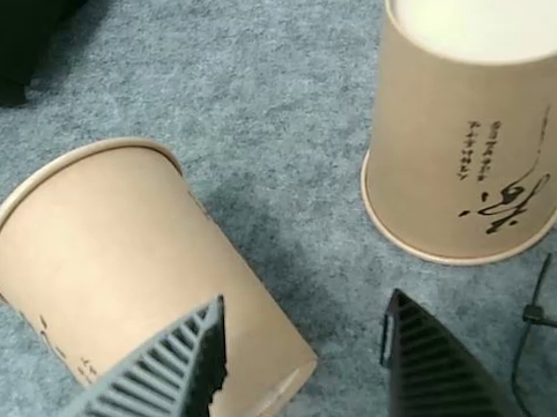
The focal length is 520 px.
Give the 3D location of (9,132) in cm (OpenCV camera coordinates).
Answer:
(-13.2, -3.7, 25.9)

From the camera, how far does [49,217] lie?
0.508 feet

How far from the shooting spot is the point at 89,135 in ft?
0.83

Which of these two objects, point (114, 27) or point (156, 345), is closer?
point (156, 345)

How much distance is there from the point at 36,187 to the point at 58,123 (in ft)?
0.36

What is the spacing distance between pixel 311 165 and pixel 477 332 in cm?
9.1

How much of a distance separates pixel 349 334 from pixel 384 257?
0.113 feet

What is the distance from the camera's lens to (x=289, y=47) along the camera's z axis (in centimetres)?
25.3

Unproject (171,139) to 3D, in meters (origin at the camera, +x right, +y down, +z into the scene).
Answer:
(-0.050, -0.032, 0.245)

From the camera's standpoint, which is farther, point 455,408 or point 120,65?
point 120,65

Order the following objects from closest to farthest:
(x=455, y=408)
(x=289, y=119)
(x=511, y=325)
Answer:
(x=455, y=408) → (x=511, y=325) → (x=289, y=119)

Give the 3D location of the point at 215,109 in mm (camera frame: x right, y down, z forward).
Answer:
(-29, -46, 244)

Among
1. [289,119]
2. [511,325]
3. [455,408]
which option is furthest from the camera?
[289,119]

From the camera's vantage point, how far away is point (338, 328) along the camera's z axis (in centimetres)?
18.8

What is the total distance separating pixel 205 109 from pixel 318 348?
0.12 m

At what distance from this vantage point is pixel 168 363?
9.9cm

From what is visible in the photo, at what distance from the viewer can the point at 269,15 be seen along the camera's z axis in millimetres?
266

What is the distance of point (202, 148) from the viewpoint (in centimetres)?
23.4

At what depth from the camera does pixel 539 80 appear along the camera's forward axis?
0.433 ft

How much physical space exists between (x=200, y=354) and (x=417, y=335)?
0.04 metres

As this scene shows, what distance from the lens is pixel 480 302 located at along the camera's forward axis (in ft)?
0.60

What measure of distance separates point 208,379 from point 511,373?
0.375 ft

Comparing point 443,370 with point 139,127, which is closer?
point 443,370
